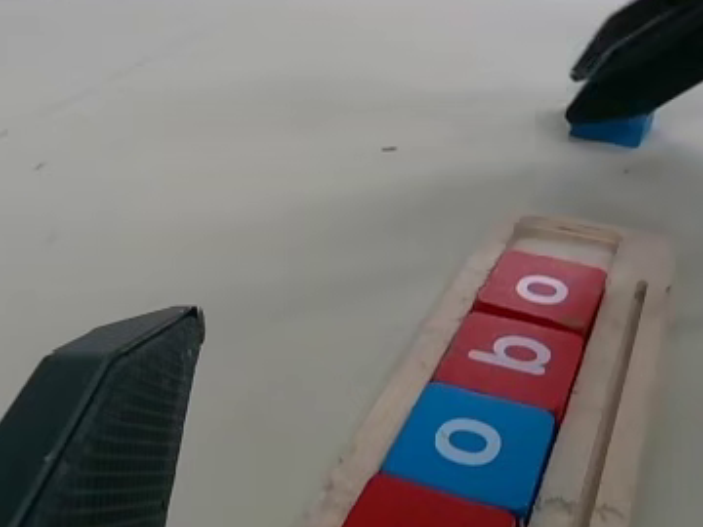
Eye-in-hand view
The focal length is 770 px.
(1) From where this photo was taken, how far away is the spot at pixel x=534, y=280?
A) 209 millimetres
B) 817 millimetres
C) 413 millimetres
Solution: A
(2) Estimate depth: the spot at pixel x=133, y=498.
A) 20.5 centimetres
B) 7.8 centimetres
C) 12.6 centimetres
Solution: B
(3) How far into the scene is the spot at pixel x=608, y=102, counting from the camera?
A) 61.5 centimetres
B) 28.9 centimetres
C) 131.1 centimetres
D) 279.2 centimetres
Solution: B
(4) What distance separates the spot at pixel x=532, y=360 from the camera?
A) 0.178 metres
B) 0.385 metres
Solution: A
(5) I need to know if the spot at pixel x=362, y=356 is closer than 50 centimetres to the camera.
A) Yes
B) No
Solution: A
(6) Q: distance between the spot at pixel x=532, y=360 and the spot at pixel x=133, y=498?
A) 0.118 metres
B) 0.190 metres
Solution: A
